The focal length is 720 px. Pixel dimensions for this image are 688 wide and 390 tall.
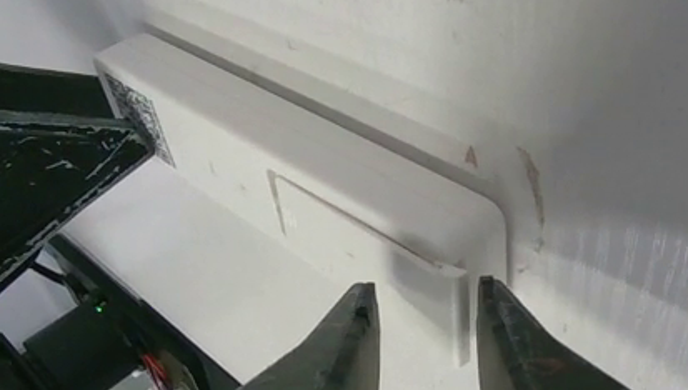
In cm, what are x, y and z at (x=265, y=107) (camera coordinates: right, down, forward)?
(-2.0, -2.3, 19.4)

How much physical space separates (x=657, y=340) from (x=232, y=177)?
11.8cm

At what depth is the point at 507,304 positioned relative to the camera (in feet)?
0.39

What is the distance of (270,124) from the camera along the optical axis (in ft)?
0.61

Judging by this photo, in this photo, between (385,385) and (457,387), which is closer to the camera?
(457,387)

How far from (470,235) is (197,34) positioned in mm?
118

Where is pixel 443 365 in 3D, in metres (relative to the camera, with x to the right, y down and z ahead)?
(0.023, 0.040, 0.164)

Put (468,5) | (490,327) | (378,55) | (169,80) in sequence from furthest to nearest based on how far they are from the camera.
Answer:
(169,80) → (378,55) → (468,5) → (490,327)

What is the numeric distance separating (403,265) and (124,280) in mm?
373

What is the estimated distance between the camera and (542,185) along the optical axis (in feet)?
0.47

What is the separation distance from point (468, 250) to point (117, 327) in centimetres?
43.6

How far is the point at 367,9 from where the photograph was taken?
0.16 meters

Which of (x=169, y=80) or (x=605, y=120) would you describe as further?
(x=169, y=80)

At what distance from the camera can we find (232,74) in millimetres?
220

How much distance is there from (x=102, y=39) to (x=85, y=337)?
31.2 cm

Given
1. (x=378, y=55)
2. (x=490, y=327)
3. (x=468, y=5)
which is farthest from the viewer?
(x=378, y=55)

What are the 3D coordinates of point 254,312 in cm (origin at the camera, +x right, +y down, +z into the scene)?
(-3.9, 5.2, 32.5)

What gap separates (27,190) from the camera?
22.6cm

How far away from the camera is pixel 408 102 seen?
0.16 meters

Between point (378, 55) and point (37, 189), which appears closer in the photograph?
point (378, 55)

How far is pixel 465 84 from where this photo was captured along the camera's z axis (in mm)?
145

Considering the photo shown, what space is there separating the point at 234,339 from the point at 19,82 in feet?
0.55

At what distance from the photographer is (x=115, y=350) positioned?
539 millimetres
